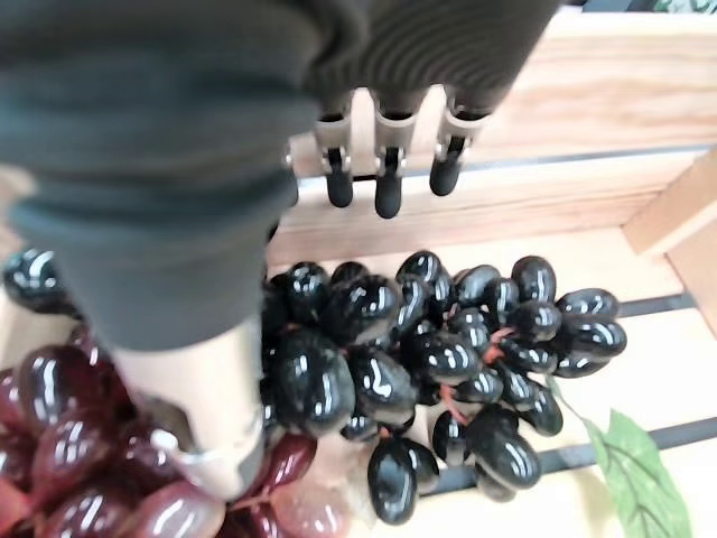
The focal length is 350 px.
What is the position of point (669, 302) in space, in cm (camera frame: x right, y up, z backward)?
(21.3, -1.0, -22.9)

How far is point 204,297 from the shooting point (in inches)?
2.29

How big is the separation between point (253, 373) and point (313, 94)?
5.6 cm

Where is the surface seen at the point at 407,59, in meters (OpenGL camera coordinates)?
(0.011, 0.040, -0.062)

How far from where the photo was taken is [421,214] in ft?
0.68

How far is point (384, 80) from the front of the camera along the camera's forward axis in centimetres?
6.6

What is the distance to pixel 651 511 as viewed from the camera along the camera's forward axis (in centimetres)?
15.8

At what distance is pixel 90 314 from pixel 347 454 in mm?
150

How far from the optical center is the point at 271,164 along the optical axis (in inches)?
2.16

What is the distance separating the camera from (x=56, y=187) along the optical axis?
0.05 m

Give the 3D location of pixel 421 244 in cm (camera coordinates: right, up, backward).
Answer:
(5.4, 2.8, -23.7)

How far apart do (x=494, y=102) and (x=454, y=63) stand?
1.41 inches

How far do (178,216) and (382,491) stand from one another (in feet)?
0.45

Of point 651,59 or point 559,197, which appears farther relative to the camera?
point 559,197

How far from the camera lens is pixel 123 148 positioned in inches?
1.72

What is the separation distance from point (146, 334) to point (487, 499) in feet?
0.61

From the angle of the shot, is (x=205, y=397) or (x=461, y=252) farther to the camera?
(x=461, y=252)

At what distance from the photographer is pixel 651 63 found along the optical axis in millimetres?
159

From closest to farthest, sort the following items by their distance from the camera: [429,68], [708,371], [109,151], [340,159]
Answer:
[109,151] < [429,68] < [340,159] < [708,371]

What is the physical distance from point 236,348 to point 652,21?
8.22 inches

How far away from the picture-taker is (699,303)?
0.742 ft

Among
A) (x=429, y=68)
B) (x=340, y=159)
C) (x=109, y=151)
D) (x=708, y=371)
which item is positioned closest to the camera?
(x=109, y=151)

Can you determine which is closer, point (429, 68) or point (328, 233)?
point (429, 68)
